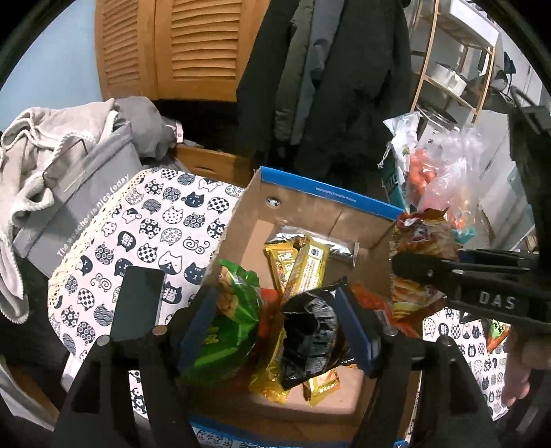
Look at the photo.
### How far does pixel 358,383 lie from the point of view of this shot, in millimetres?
The camera is 221 millimetres from pixel 358,383.

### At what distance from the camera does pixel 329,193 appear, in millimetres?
Its depth is about 285 millimetres.

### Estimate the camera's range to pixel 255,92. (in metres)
It's about 0.453 metres away.

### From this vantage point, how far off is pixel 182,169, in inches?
Close to 30.4 inches.

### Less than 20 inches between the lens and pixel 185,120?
no

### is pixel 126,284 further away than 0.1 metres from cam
yes

